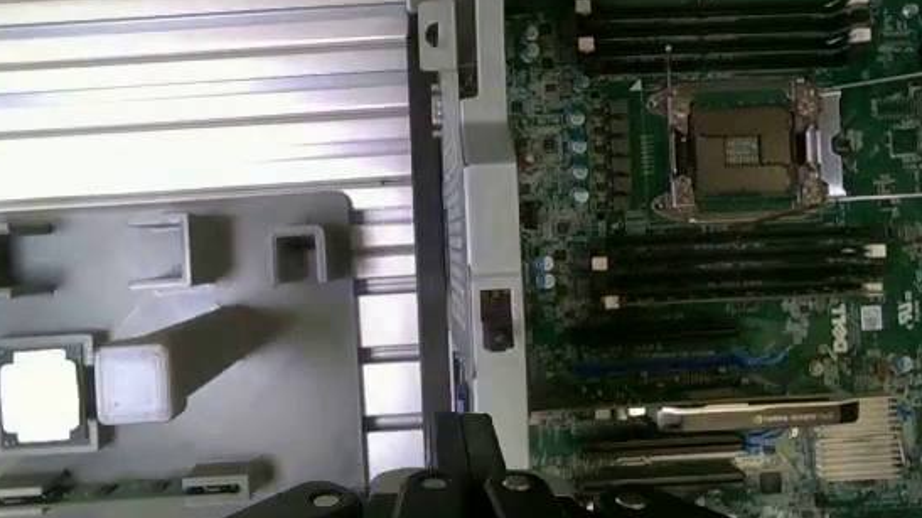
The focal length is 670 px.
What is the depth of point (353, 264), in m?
0.380
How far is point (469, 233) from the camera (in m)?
0.211
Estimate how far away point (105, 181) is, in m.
0.380
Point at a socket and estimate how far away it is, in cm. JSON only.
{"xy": [740, 149], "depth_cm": 36.1}
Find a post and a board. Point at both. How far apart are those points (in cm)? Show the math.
Post: pixel (140, 385), depth: about 23.3 cm
Board: pixel (715, 323), depth: about 36.1 cm
Gap across the image: about 26.2 cm
Depth gap = 36.1 - 23.3 = 12.8 cm
Distance = sqrt(gap across the image^2 + depth gap^2) = sqrt(26.2^2 + 12.8^2) = 29.2 cm
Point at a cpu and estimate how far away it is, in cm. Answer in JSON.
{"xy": [41, 393], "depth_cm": 35.5}
